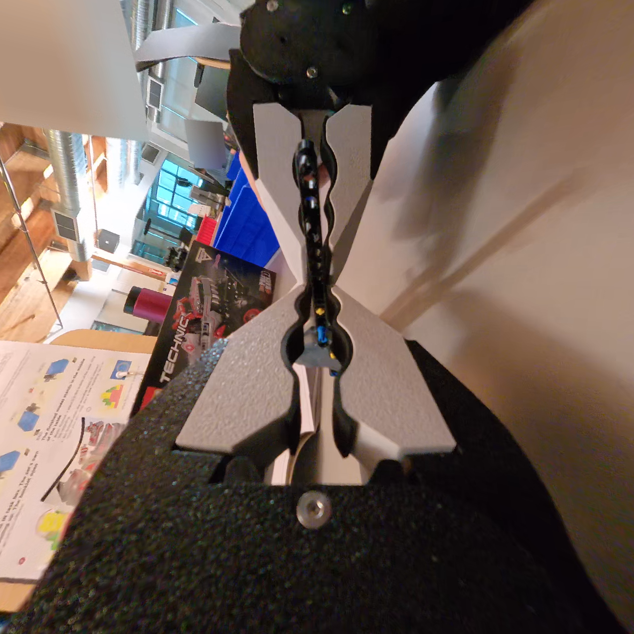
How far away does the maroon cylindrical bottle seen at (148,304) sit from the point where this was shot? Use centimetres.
Roughly 54.7 centimetres.
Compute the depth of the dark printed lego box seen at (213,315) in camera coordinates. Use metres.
Depth: 0.399 metres.
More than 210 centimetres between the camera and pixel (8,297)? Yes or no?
Yes
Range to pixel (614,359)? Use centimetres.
9.7 centimetres or so.
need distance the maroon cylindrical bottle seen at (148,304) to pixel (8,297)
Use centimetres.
Somewhere around 585.9 centimetres.
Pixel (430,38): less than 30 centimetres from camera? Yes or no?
Yes
